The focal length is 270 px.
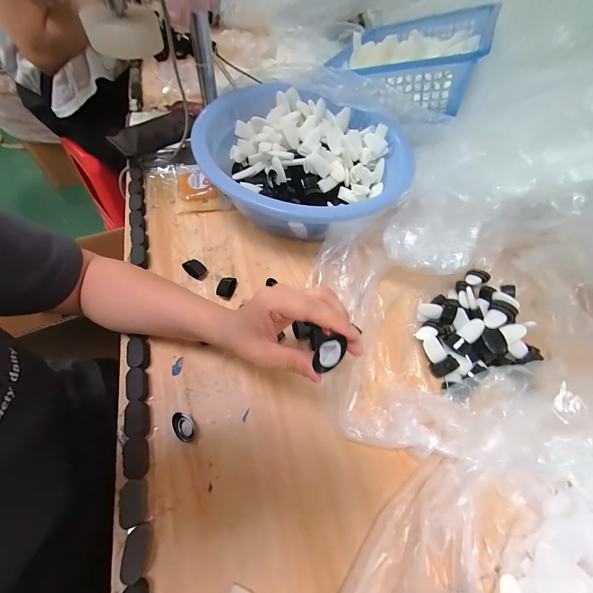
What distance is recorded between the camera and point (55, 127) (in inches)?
30.63

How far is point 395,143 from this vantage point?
1.513ft

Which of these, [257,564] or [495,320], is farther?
[495,320]

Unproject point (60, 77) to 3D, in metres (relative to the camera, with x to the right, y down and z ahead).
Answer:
(-0.569, -0.528, 0.644)

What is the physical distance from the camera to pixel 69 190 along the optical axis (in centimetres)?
137.7

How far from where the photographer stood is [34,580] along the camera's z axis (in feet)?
0.770

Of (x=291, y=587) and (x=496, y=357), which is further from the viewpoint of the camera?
(x=496, y=357)

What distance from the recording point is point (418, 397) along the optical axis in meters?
0.291

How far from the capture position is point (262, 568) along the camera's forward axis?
0.246 meters

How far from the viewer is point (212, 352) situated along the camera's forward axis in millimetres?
348

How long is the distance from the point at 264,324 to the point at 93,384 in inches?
13.79

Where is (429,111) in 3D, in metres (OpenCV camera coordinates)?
(0.239, -0.335, 0.483)

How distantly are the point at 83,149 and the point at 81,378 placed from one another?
0.754 metres

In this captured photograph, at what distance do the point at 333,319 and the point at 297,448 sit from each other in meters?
0.181

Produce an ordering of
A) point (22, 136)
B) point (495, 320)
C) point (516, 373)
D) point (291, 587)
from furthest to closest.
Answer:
point (22, 136)
point (495, 320)
point (516, 373)
point (291, 587)

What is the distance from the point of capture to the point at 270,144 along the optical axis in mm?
474

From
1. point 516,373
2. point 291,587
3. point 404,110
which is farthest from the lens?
point 404,110

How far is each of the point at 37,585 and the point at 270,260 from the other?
41.5 centimetres

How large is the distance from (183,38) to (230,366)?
96.0 cm

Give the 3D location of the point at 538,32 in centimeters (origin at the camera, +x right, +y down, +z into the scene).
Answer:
(77.0, -84.0, 85.3)

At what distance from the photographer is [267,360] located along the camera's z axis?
0.219 m

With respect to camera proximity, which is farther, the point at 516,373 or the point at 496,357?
the point at 496,357

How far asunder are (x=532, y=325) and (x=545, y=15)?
108.3cm
